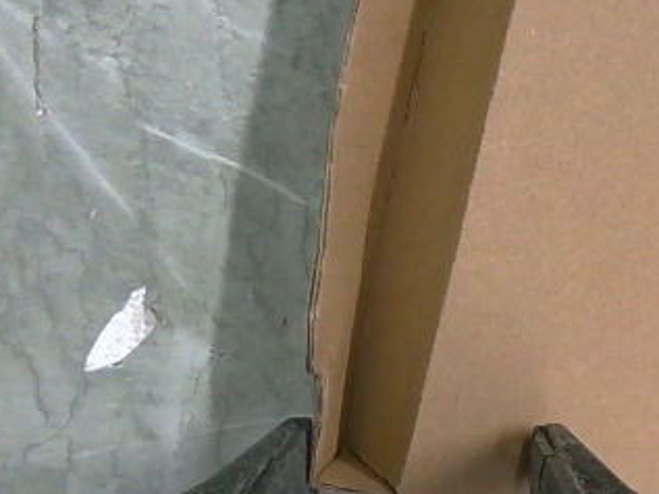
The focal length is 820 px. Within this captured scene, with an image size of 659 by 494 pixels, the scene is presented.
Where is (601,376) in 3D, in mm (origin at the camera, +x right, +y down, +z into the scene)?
(51, 24, 146)

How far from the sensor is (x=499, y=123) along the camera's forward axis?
135mm

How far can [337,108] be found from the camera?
0.145 meters

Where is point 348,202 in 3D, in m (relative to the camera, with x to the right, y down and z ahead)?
(0.004, -0.008, 0.148)

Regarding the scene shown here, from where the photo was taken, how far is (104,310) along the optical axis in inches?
5.89

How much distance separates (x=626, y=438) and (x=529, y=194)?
0.175 ft

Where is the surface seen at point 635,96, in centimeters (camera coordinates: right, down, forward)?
(5.4, -2.7, 14.2)

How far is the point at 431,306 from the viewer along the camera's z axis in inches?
5.40

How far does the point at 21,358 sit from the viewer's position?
0.146m

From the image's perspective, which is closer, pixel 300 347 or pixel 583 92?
pixel 583 92

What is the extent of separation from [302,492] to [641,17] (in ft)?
0.332

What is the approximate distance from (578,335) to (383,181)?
0.148 ft

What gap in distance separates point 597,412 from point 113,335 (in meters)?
0.089

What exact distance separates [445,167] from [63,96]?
0.064 m

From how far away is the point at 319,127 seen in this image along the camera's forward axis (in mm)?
158

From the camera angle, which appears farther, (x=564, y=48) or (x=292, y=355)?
(x=292, y=355)

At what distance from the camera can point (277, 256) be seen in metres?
0.158

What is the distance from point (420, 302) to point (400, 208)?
19mm

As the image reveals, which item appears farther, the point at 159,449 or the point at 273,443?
the point at 159,449

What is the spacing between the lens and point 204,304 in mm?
155

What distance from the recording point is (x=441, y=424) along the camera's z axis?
5.39 inches
